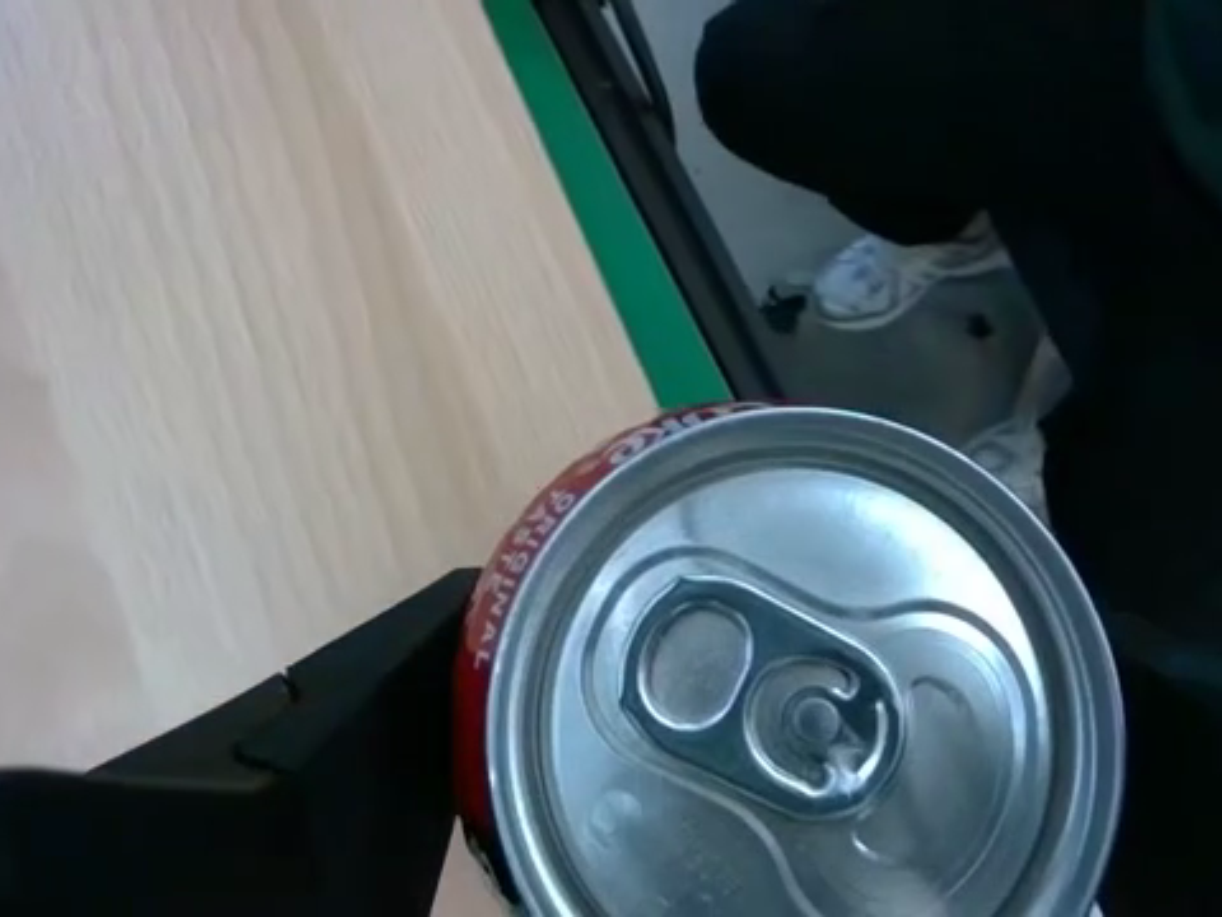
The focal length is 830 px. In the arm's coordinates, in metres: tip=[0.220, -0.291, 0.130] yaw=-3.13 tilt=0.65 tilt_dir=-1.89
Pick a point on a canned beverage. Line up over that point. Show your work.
Canned beverage: at (790, 676)
Where the gripper would land: (745, 611)
Gap right in the image ~ -0.006 m, after correcting for the viewing angle (in raw pixels, the point is right of the landing spot)
Gap up in the image ~ -0.009 m
Image right, in the arm's axes = (cos(yaw), sin(yaw)) = (cos(-3.13), sin(-3.13)) = (-1.000, -0.012)
Image up, in the arm's axes = (-sin(yaw), cos(yaw)) = (0.012, -1.000)
Move = gap right * image right + gap up * image up = -0.006 * (-1.000, -0.012) + (-0.009) * (0.012, -1.000) = (0.006, 0.009) m
New position = tip + move = (0.220, -0.291) + (0.006, 0.009) = (0.226, -0.282) m
Length of the move = sqrt(0.006**2 + 0.009**2) = 0.011 m
Lined up before the move (within 0.02 m)? 0.011 < 0.02, so yes
